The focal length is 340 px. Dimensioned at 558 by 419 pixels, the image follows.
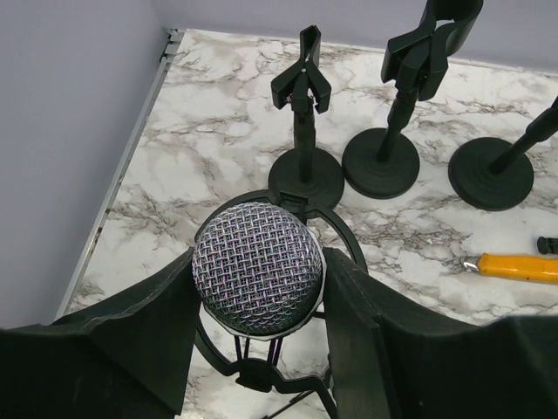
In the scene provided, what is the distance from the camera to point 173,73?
0.587m

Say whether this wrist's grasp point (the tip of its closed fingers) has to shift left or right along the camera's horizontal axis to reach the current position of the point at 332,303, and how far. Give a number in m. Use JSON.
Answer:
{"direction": "right", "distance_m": 0.024}

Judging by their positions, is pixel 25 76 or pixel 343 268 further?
pixel 25 76

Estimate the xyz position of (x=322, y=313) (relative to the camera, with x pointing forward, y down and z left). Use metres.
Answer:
(0.434, 0.127, -0.052)

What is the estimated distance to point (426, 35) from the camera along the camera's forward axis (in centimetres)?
27.7

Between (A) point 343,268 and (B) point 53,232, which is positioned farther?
(B) point 53,232

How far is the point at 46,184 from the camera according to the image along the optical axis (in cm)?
44.3

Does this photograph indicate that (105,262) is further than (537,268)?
Yes

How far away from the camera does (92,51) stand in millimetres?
479

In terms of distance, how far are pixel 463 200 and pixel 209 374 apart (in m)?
0.412

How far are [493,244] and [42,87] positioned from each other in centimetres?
60.8

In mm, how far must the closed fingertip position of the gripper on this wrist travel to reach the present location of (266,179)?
365

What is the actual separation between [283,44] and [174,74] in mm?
195

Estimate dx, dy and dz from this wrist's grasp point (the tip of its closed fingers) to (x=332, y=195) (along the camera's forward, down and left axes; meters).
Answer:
(0.328, -0.045, -0.078)

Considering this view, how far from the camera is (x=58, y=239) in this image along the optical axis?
0.479 metres

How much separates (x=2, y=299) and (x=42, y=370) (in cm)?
48.2

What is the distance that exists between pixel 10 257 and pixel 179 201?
0.215 m

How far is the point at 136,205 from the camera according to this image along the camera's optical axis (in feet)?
1.679

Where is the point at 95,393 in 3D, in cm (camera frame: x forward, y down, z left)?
(6.1, 3.3, 3.4)

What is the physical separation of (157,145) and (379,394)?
54.1 cm

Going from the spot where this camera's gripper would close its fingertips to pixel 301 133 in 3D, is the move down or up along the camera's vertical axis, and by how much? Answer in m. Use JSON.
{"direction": "up", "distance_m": 0.102}

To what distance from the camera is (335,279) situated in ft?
0.368

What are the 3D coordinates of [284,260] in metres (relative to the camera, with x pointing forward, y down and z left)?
(0.121, 0.016, -0.001)

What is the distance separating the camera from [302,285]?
0.393 feet

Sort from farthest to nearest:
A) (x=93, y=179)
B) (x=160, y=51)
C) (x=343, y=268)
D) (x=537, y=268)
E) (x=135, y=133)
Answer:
1. (x=160, y=51)
2. (x=135, y=133)
3. (x=93, y=179)
4. (x=537, y=268)
5. (x=343, y=268)

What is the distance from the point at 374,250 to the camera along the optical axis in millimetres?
461

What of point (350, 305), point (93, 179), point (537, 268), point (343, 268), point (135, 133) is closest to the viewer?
point (350, 305)
